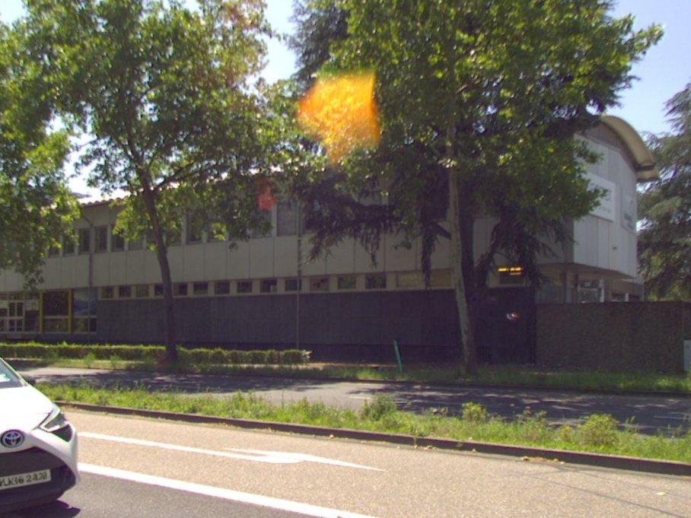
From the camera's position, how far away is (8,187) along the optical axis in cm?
3480

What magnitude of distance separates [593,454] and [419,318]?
77.7 ft

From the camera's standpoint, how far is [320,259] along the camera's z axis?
31402 millimetres

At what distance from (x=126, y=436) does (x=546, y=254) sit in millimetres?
18184

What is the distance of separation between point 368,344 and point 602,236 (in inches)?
403

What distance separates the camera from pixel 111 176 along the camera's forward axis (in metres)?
28.6

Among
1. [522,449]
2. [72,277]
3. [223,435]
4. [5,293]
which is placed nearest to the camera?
[522,449]

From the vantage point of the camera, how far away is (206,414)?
460 inches

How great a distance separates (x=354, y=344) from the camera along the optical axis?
109 ft

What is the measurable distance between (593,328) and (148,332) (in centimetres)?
2339

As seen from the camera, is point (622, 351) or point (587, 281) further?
point (587, 281)

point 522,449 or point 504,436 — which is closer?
point 522,449

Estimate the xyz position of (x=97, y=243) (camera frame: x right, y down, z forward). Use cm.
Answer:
(-1450, -88, 4325)

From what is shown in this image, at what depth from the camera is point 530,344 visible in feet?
96.0

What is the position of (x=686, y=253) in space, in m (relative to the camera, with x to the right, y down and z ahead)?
(20.49, -0.20, 48.35)

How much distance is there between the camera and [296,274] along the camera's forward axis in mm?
34879

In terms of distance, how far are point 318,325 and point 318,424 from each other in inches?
942

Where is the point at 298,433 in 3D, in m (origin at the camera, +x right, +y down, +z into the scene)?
(-0.66, 2.35, 10.38)

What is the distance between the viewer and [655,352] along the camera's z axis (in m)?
26.9

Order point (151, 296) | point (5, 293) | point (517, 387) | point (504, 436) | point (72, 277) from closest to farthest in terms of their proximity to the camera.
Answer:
point (504, 436) < point (517, 387) < point (151, 296) < point (72, 277) < point (5, 293)

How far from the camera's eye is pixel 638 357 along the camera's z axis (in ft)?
89.4

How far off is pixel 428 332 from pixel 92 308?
22.2 meters

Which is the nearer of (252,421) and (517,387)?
(252,421)
